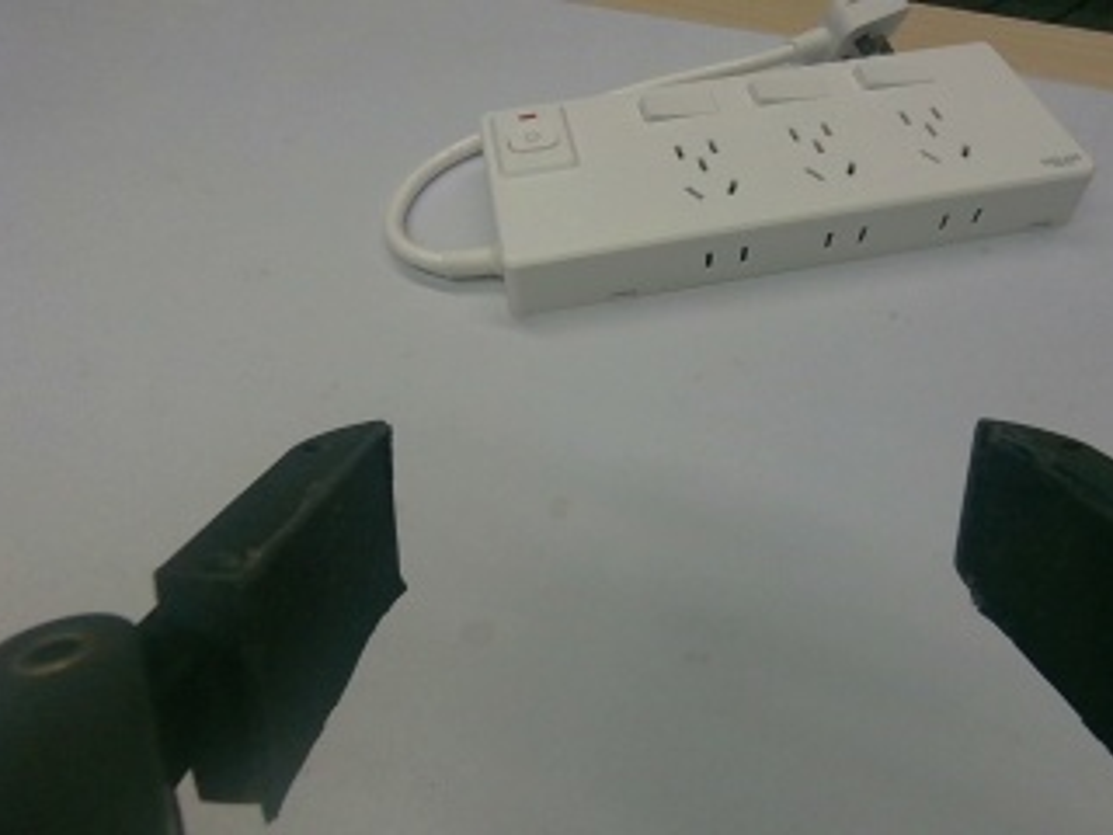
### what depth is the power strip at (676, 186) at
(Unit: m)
0.266 m or so.

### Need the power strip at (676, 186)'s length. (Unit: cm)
close to 20.9 cm

